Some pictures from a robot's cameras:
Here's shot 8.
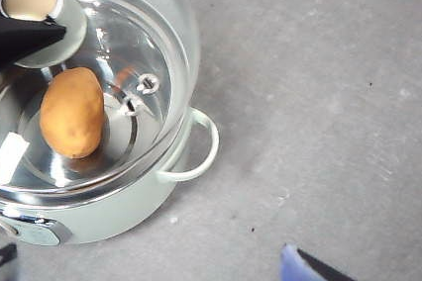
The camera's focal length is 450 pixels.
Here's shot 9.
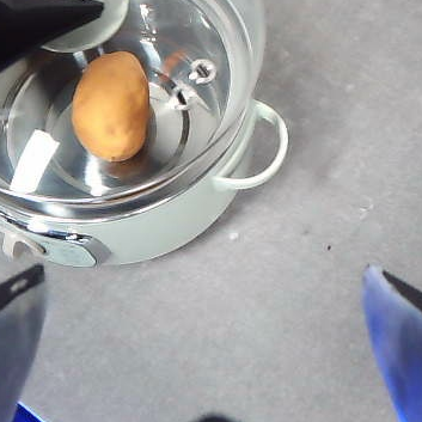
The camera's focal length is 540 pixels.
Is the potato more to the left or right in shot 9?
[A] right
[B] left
B
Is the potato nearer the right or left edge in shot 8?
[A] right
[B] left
B
